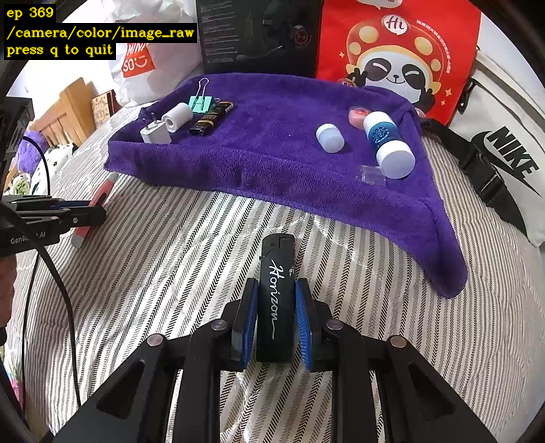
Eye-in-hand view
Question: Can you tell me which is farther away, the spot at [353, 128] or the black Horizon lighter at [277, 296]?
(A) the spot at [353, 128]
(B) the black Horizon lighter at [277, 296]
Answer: (A)

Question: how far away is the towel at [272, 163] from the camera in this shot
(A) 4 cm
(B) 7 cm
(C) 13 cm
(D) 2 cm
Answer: (C)

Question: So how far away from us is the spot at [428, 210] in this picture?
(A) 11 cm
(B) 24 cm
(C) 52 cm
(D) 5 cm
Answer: (A)

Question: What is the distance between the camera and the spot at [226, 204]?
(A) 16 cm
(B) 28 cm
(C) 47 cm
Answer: (A)

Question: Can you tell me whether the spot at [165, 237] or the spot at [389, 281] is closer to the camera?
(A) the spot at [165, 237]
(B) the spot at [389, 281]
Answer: (B)

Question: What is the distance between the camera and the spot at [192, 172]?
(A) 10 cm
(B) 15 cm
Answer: (B)

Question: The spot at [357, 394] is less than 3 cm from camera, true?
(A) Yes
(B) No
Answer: (B)

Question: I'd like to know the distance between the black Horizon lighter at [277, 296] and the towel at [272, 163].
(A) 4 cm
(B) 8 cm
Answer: (B)

